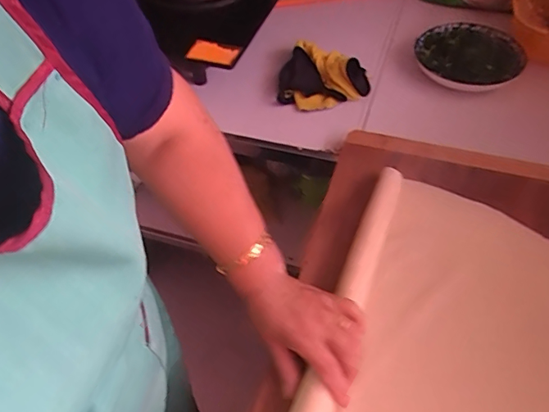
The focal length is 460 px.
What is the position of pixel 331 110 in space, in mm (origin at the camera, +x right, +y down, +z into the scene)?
(94, -157, 763)

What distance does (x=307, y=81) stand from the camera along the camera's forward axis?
0.798 metres

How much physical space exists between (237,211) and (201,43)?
1.318ft

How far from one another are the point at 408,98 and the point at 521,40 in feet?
0.709

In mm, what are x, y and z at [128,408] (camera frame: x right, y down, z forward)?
(-119, 165, 378)

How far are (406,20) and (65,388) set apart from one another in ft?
3.360

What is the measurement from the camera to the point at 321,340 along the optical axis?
441 mm

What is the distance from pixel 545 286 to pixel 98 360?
477mm

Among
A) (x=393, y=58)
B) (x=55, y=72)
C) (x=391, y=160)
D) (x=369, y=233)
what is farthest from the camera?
(x=393, y=58)

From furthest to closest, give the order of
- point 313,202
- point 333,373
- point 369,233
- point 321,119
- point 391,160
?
point 313,202, point 321,119, point 391,160, point 369,233, point 333,373

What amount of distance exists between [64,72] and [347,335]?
0.347 meters

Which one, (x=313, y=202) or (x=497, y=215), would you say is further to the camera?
(x=313, y=202)

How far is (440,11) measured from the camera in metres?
0.941

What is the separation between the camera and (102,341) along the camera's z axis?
23.0 centimetres

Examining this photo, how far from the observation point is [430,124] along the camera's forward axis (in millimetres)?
887

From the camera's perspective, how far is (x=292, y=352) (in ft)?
1.506

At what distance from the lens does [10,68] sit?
0.609 ft

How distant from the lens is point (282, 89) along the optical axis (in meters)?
0.788

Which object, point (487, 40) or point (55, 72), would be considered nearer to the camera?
point (55, 72)

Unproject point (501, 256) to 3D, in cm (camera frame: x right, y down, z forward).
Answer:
(26.3, 5.9, 53.7)

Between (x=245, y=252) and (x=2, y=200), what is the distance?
29.0 cm

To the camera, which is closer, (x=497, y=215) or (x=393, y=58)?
(x=497, y=215)

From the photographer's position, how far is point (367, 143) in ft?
2.246
